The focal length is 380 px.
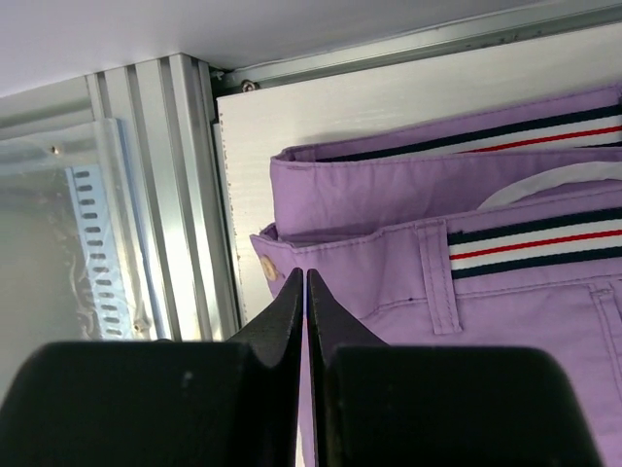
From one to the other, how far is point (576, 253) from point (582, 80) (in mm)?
80

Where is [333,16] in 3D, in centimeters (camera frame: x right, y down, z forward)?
(1.2, -11.6, 20.0)

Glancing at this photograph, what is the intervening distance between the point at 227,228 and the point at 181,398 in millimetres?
250

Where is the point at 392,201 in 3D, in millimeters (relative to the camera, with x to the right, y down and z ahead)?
(41, -17, 196)

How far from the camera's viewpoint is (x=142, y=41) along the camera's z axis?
218 millimetres

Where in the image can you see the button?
(269,268)

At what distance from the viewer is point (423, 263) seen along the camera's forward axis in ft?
0.631

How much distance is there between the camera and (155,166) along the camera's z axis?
27.1 cm

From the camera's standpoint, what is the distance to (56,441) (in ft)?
0.097

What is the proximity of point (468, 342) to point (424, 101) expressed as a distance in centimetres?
12.8

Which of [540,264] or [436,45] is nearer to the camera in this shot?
[540,264]

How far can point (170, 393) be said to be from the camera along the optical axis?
3.2cm

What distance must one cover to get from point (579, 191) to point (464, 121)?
6.2cm

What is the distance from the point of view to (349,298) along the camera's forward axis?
0.191 meters

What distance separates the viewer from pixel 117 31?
0.202 m

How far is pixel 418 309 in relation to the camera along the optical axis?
19.7 centimetres

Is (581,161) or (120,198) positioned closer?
(581,161)
